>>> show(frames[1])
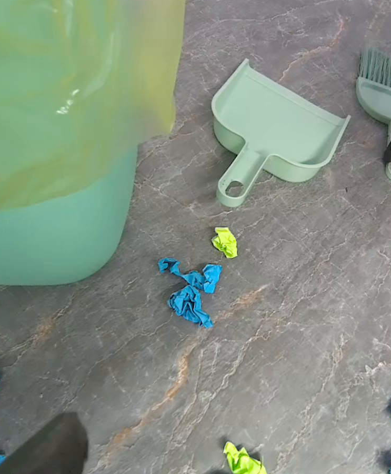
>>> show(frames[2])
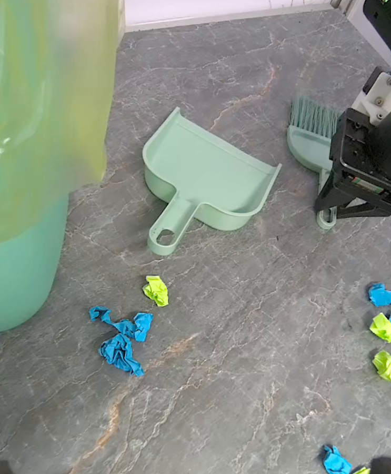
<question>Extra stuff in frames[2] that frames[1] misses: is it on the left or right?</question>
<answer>Right.</answer>
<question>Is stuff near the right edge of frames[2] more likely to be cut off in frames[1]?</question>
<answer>Yes.</answer>
